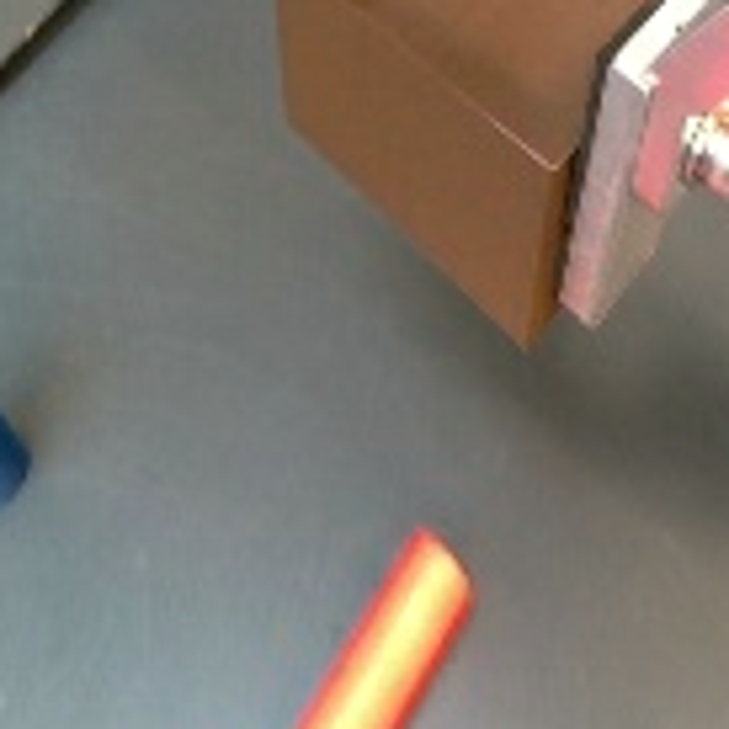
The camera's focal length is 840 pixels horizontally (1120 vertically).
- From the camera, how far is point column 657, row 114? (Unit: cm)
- roughly 11.1 cm
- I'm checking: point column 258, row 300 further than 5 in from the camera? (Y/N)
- Y
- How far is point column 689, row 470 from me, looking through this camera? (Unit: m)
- roughly 0.192 m
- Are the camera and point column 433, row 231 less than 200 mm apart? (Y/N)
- Y
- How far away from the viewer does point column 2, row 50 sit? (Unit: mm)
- roughly 268 mm
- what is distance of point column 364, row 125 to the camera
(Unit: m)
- roughly 0.153 m
